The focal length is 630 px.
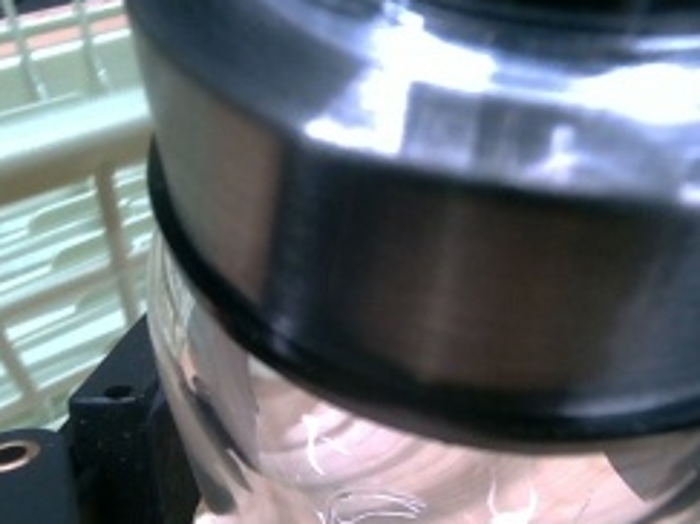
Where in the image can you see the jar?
(502, 237)

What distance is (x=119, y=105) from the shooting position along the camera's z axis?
108 mm

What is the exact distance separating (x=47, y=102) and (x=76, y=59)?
26 mm

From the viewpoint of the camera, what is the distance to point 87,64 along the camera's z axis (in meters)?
0.311

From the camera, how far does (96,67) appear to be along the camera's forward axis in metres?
0.312

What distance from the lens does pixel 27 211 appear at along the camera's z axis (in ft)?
0.854

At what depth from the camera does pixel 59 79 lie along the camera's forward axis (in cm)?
30.5

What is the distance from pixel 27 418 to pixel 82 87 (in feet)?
0.647

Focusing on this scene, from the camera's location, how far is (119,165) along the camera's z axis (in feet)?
0.368

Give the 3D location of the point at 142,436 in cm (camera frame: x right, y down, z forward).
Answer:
(-2.4, 2.1, 7.3)

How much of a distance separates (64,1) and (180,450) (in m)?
1.923

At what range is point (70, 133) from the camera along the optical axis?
0.337 ft

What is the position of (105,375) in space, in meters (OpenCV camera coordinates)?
(-0.031, 0.015, 0.079)

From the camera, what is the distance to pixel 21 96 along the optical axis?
0.977 feet
